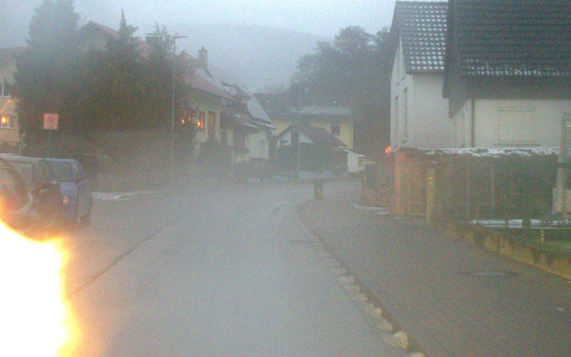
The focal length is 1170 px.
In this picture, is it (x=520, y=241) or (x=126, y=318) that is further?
(x=520, y=241)

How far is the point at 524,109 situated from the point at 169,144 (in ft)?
96.4

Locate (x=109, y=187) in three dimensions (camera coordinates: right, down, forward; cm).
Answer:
(-701, 35, 4662)

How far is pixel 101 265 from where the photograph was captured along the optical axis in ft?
51.3

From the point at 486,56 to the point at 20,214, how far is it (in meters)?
31.5

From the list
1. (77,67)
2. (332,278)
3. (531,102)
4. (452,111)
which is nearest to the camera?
(332,278)

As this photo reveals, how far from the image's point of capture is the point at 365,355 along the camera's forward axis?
29.0 ft

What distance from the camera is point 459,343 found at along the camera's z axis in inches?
344

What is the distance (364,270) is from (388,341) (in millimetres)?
5199

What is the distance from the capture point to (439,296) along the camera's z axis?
11.6 m

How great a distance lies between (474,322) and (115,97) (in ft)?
142

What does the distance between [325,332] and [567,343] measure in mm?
2160

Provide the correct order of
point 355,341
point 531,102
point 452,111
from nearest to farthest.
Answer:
point 355,341, point 531,102, point 452,111

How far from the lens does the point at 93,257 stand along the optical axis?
1663 centimetres

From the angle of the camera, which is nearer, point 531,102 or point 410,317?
point 410,317

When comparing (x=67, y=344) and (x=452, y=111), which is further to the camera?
(x=452, y=111)

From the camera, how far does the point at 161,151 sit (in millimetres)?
63725

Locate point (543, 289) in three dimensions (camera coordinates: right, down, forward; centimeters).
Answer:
(265, 114, 1208)

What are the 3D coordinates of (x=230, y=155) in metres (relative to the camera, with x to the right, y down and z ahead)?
(-3.60, -1.45, 76.40)

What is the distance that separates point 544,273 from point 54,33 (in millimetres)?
44824

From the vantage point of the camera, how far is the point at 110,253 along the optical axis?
17.3 meters

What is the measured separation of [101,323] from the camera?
10499mm

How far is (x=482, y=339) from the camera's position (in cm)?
896
